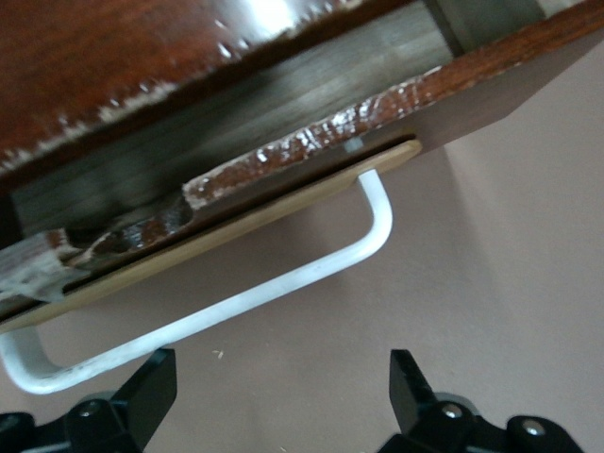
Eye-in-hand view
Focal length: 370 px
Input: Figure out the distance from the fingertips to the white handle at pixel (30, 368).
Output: Roughly 3.9 inches.
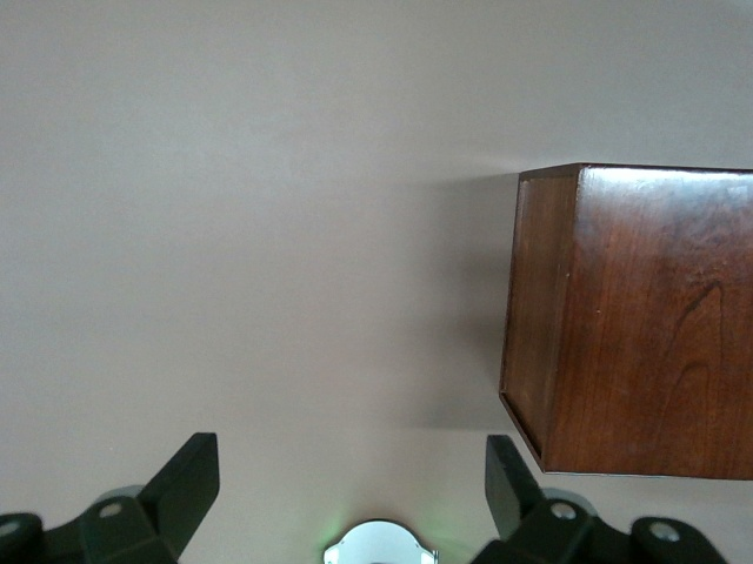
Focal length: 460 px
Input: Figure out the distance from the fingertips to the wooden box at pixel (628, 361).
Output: Roughly 16.8 inches.
